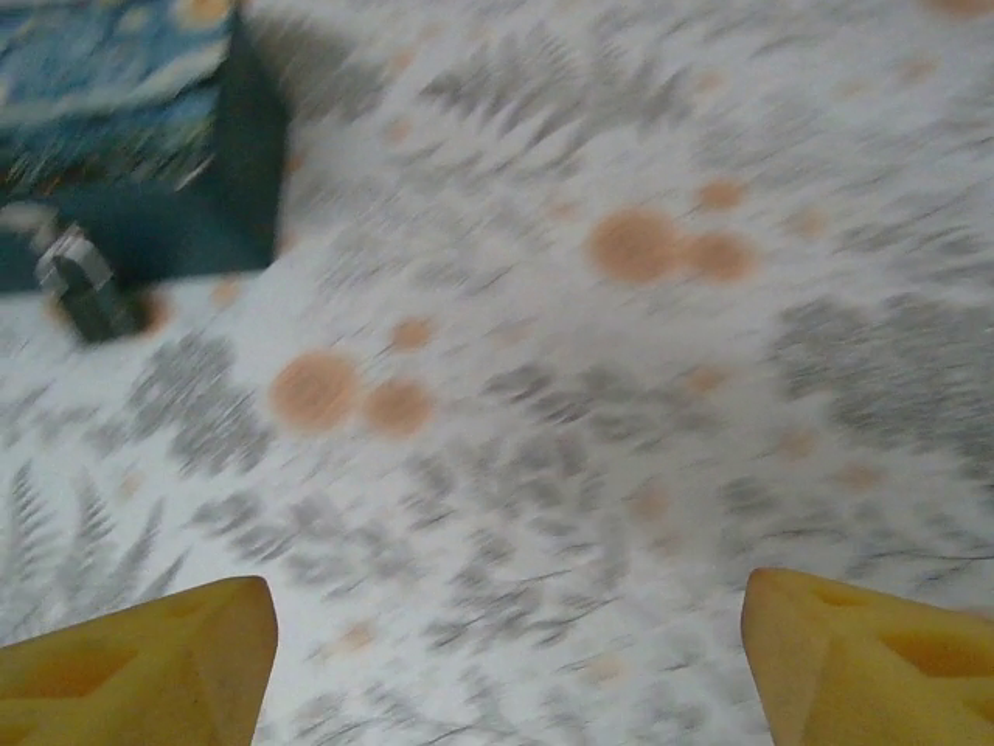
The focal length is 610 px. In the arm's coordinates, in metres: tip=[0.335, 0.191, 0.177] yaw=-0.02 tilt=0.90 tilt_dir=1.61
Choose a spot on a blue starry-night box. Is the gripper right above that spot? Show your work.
Blue starry-night box: at (143, 112)
Spot straight below the gripper: (537, 643)
Error right in the image ≈ -0.162 m
Error up in the image ≈ 0.214 m
Image right, in the arm's axes = (cos(yaw), sin(yaw)) = (cos(-0.02), sin(-0.02)) = (1.000, -0.020)
Image up, in the arm's axes = (-sin(yaw), cos(yaw)) = (0.020, 1.000)
Move = error right · image right + error up · image up = -0.162 · (1.000, -0.020) + 0.214 · (0.020, 1.000) = (-0.158, 0.217) m
Goal = tip + move = (0.335, 0.191) + (-0.158, 0.217) = (0.177, 0.408) m
Distance to move = √((-0.158)² + 0.217²) = 0.268 m
Lined up (within 0.02 m)? 0.268 ≥ 0.02, so no
